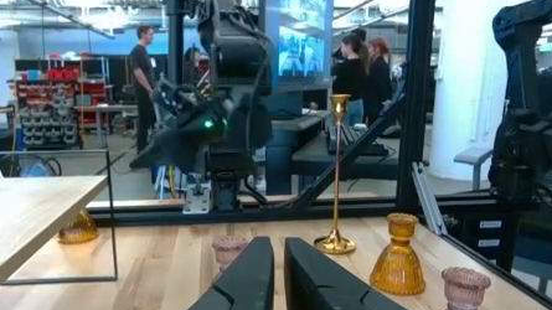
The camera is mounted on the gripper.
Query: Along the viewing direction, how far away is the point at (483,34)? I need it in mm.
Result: 3147 mm.
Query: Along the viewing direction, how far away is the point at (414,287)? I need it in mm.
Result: 537 mm.
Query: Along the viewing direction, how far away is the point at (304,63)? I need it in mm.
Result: 1266 mm.
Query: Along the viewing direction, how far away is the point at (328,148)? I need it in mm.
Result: 1129 mm.
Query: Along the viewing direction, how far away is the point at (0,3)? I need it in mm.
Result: 3923 mm.
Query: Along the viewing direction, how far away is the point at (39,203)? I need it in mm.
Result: 396 mm.
